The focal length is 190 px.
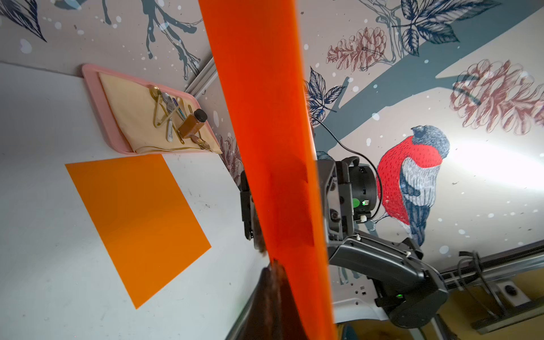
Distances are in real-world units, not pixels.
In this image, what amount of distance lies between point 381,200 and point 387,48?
422 millimetres

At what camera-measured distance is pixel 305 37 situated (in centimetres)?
63.6

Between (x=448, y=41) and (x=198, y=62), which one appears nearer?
(x=448, y=41)

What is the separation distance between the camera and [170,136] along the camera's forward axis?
608 millimetres

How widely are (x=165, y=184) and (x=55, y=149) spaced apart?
21.3cm

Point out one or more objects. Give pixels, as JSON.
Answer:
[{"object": "sheet", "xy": [265, 118]}]

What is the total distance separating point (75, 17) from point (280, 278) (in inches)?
26.15

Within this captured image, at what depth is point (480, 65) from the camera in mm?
492

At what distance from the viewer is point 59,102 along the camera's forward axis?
417 mm

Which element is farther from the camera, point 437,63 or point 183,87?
point 183,87

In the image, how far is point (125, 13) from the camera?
481mm

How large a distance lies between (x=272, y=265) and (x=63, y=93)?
24.32 inches

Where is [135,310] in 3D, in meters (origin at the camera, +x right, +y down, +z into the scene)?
(-0.246, 0.245, 0.346)

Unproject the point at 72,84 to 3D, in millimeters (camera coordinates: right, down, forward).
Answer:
(-478, -184, 459)

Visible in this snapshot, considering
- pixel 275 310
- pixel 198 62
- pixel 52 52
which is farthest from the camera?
pixel 198 62

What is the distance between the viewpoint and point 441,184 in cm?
56.6

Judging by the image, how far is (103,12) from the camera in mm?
452

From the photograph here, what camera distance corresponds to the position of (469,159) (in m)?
0.533
